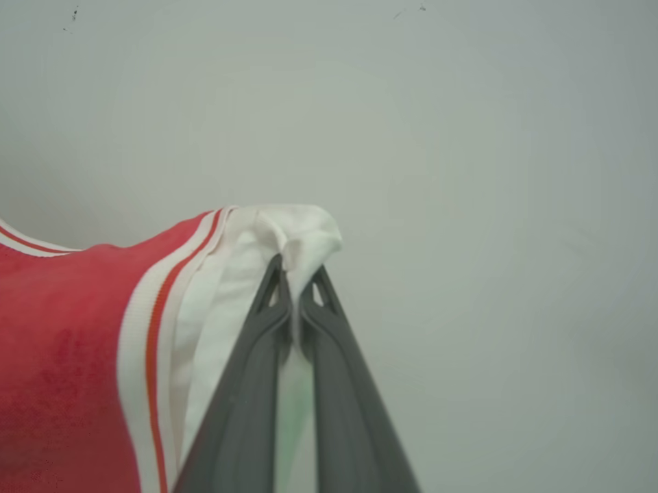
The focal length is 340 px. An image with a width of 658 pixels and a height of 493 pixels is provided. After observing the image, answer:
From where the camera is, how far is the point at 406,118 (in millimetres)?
323

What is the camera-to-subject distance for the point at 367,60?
0.313 meters

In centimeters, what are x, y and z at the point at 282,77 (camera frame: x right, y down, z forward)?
(-4.5, -16.5, 31.9)

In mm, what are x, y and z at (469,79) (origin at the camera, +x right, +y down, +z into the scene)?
(127, -152, 313)

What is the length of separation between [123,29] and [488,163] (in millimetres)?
385

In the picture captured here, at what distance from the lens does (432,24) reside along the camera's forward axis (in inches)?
11.95

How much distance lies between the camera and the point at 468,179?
33.3 cm

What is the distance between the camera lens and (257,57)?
31.7 cm

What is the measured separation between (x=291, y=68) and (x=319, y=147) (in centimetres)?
7.9

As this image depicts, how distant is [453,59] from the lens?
1.014 ft

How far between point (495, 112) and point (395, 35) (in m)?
0.115

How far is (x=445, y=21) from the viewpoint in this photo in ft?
0.992

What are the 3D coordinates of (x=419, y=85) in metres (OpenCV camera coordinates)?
(0.083, -0.149, 0.316)

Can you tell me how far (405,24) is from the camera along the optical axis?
304mm

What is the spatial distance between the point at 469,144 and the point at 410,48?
4.06 inches

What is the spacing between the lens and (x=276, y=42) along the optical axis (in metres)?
0.313
